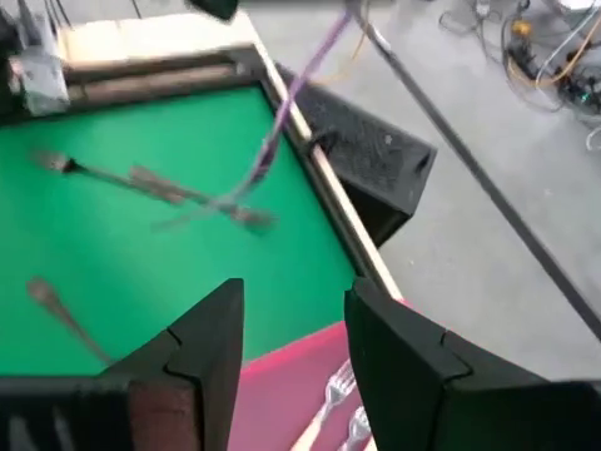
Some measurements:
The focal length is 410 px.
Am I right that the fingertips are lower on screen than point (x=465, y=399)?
No
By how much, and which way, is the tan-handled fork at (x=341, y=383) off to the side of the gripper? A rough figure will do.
Right by 8 cm
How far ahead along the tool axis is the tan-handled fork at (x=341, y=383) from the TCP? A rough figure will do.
26 cm
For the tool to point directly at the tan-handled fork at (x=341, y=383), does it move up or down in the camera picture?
Down
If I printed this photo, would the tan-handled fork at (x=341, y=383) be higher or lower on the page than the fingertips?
Lower
